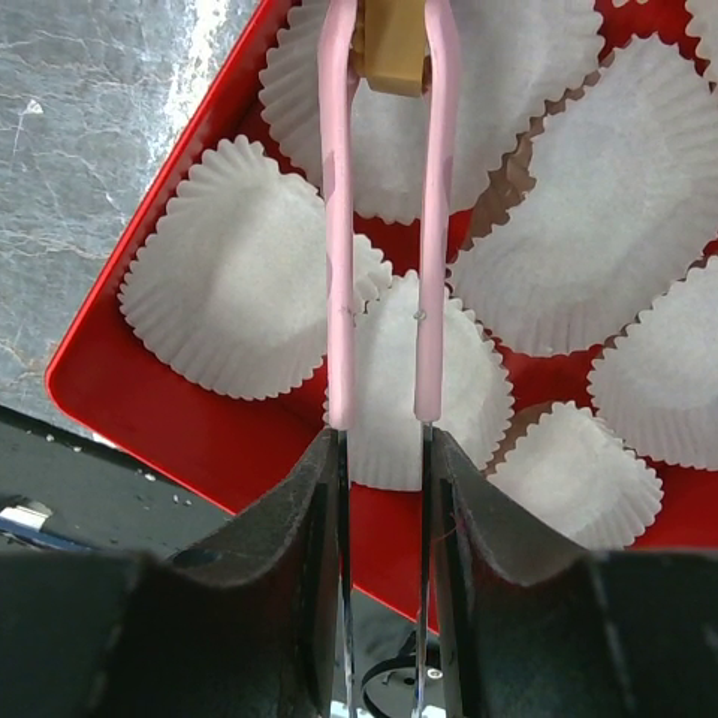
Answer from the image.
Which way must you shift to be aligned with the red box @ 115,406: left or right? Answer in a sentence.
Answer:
Horizontally, the red box @ 115,406 is offset from the gripper to the left.
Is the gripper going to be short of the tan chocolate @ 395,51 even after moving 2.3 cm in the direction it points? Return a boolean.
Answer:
true
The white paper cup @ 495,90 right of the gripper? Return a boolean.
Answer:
true
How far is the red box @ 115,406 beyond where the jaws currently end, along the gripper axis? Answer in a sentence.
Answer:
The along-axis distance from the fingertips to the red box @ 115,406 works out to 0.019 m.
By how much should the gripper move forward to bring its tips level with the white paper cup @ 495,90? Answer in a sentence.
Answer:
The axial distance from the jaws to the white paper cup @ 495,90 is 0.073 m.
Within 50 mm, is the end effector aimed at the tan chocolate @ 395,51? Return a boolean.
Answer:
false
